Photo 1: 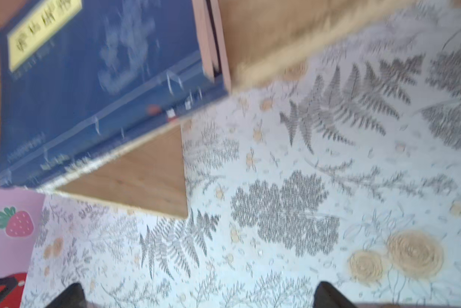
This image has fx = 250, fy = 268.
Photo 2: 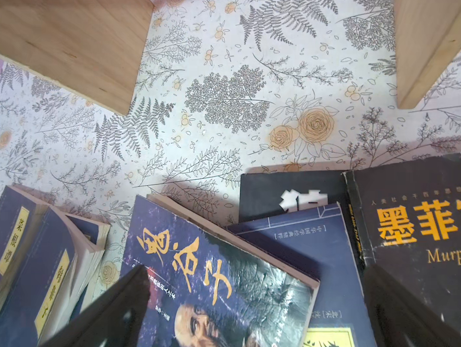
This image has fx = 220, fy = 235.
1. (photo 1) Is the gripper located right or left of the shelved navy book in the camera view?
right
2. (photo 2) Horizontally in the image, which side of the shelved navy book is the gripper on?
left
